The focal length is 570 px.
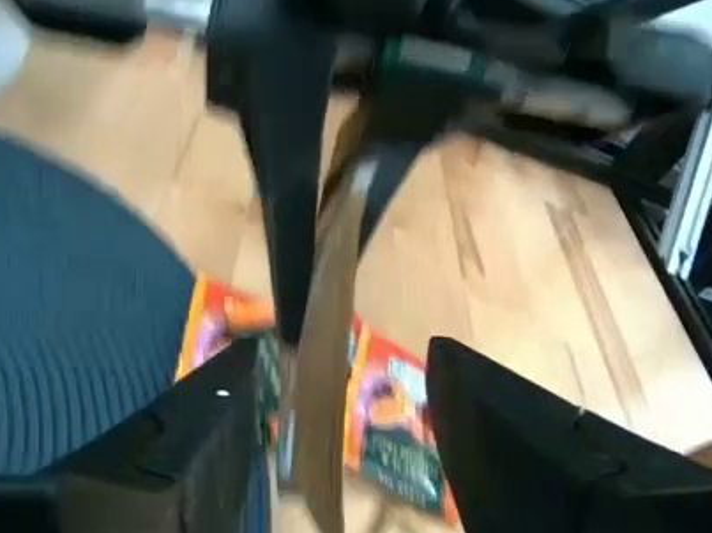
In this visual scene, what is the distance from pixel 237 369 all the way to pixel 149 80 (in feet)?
1.14

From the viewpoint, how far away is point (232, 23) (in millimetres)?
132

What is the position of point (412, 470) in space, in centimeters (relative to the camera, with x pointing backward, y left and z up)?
(-24.9, -2.3, -8.7)

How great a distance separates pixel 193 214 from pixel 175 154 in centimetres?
5.2

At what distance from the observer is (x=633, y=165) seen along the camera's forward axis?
0.56 meters

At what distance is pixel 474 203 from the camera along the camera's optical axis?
1.448 ft

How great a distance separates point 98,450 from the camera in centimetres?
6.0

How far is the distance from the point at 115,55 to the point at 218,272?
0.665 feet

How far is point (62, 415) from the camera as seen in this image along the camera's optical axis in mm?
204

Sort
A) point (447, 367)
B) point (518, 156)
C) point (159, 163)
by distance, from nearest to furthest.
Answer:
1. point (447, 367)
2. point (159, 163)
3. point (518, 156)

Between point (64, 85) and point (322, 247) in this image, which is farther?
point (64, 85)

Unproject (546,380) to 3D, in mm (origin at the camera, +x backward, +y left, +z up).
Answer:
(-337, -107, -65)

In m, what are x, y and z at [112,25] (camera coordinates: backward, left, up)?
(-0.149, 0.067, 0.066)

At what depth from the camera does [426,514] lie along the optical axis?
9.57 inches

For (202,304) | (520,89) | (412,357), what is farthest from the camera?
(412,357)

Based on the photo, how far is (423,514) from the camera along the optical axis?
0.24 metres

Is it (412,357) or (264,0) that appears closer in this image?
(264,0)

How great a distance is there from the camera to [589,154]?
553 mm

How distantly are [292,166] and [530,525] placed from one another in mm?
99

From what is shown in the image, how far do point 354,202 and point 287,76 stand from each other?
35mm

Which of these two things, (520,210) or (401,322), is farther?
(520,210)

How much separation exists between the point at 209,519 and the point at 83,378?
0.18 m

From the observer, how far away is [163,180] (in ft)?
1.03
